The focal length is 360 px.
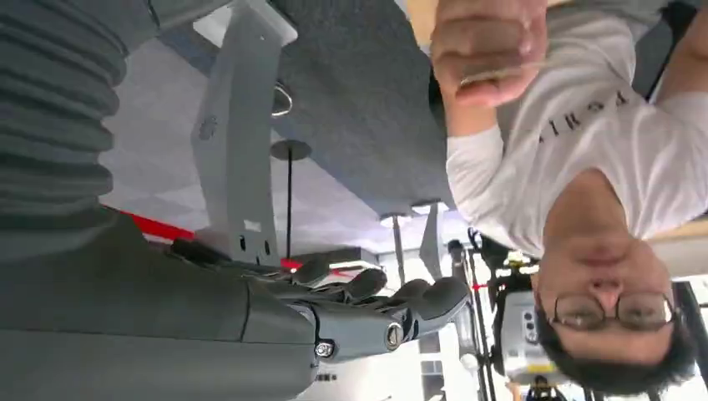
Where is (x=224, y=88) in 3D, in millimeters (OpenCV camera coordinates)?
(-446, -393, 1231)

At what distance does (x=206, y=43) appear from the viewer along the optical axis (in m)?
1.55

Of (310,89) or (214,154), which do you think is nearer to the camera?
(214,154)

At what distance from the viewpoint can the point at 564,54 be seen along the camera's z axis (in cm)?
71.4

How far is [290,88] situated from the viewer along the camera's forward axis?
1.86 m

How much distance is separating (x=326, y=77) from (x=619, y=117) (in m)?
1.38

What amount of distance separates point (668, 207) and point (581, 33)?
1.220ft

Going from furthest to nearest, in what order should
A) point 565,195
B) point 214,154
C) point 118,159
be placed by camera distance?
point 118,159, point 214,154, point 565,195

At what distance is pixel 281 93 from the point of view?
1860mm

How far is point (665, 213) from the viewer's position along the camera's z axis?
0.63 m

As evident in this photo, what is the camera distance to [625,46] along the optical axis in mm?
739

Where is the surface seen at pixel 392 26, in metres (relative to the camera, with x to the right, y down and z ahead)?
(0.162, -0.747, 1.521)

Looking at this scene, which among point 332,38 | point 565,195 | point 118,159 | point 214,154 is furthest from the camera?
point 118,159

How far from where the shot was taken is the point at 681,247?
225.0cm

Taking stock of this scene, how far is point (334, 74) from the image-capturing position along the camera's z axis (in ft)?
5.88

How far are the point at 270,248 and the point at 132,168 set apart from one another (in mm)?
1965

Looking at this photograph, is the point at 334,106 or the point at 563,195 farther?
the point at 334,106

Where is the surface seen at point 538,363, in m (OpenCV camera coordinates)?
(0.775, 0.679, 1.512)

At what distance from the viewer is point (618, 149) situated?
2.119ft

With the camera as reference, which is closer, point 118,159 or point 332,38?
point 332,38

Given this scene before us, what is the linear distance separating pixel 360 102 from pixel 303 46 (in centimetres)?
52.3

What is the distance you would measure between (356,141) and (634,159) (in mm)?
1900

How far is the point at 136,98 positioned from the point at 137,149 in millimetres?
617
